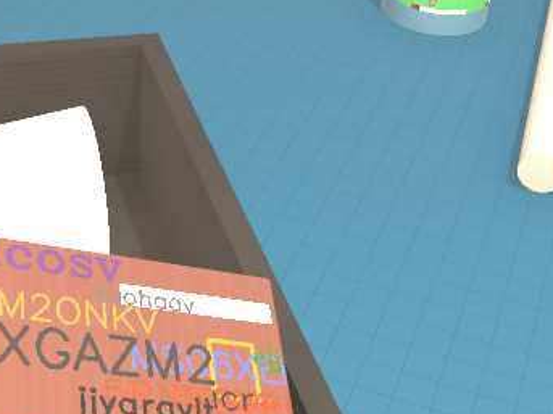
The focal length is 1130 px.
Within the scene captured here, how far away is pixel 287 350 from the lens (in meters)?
0.365

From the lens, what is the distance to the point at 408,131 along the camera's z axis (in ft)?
2.039

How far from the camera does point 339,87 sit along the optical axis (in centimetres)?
65.4

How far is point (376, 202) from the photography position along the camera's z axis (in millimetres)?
564

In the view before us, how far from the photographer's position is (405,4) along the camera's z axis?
715 millimetres

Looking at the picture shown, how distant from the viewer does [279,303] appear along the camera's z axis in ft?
1.255

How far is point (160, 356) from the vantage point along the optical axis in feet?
1.043

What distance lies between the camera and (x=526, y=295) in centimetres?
51.5
